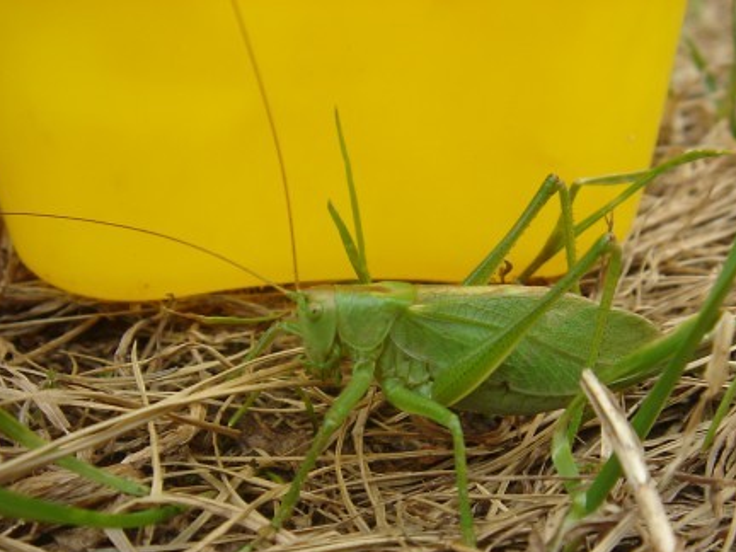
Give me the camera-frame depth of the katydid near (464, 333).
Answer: 114 mm
